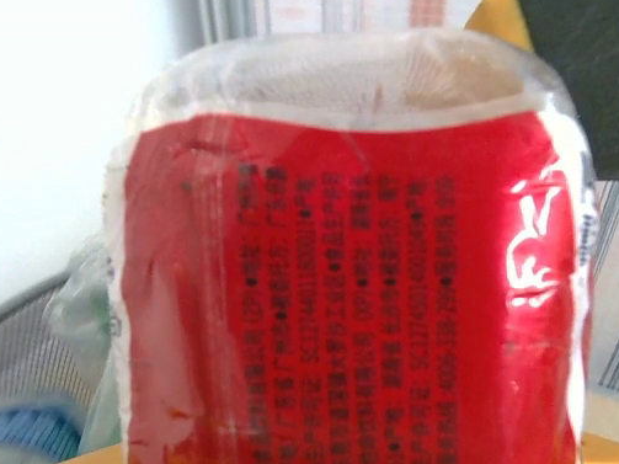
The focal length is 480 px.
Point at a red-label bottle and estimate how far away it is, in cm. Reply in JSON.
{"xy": [357, 342], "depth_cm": 5.2}
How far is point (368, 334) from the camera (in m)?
0.05
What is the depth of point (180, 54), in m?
0.63
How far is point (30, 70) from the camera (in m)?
0.47
